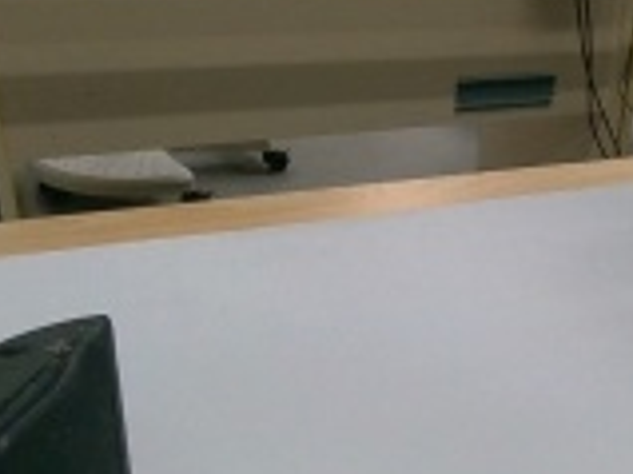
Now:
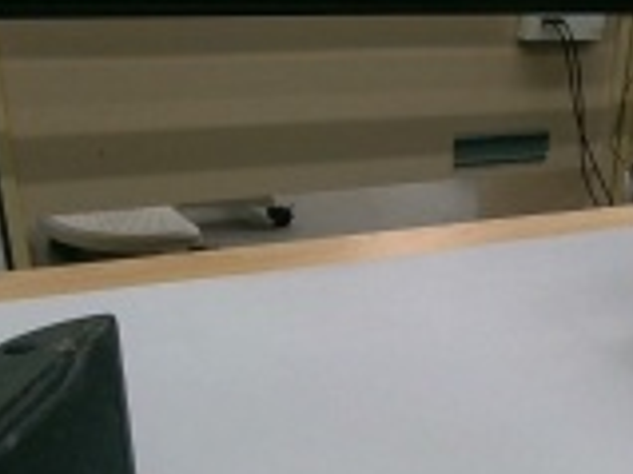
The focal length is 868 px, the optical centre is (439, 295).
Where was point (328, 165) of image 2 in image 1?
[326, 108]
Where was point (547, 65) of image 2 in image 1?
[554, 5]
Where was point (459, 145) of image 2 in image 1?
[462, 88]
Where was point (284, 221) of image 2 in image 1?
[280, 165]
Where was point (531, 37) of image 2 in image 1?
out of view
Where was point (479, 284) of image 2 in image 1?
[497, 243]
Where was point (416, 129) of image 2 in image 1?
[417, 71]
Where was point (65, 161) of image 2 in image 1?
[51, 101]
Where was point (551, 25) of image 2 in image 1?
out of view
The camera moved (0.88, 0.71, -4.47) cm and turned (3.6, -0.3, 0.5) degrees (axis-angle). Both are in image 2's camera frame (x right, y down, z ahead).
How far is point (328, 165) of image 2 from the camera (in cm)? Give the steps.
Same point in image 1: (326, 108)
Lens distortion: small
Corrected for the turn = (326, 108) rotated by (-3.6, 0.3, -0.5) degrees = (331, 165)
Shift in x = 331 − 328 = 3 px, too small to triangulate
Depth ≈ 160.9 cm
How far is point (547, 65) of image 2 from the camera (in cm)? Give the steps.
Same point in image 1: (554, 5)
Lens distortion: small
Corrected for the turn = (554, 5) rotated by (-3.6, 0.3, -0.5) degrees = (554, 63)
Shift in x = 554 − 547 = 7 px, too small to triangulate
Depth ≈ 169.2 cm
